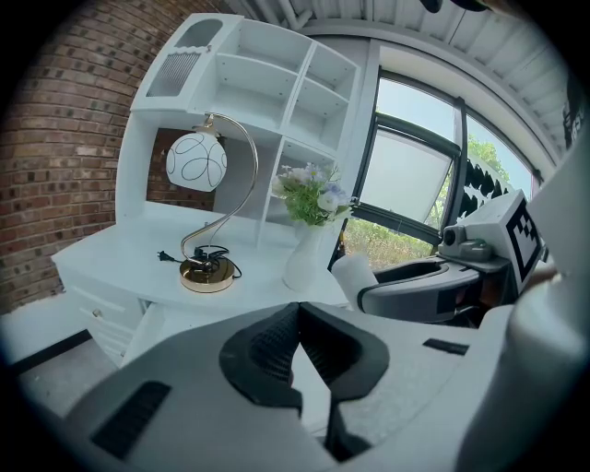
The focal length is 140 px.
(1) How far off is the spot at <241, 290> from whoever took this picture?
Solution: 333 mm
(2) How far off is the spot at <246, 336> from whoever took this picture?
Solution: 55 mm
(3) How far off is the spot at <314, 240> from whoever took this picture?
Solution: 379 mm
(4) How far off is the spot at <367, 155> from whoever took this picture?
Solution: 982 mm
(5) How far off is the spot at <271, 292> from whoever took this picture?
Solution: 361 mm
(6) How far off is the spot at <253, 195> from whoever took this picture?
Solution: 981 mm
